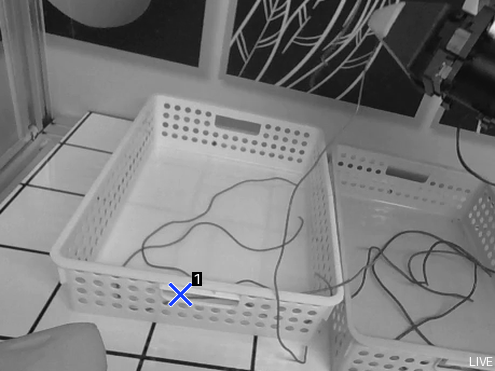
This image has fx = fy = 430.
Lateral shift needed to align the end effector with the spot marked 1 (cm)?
Left 11.9 centimeters.
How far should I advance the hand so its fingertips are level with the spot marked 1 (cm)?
23.5 centimeters.
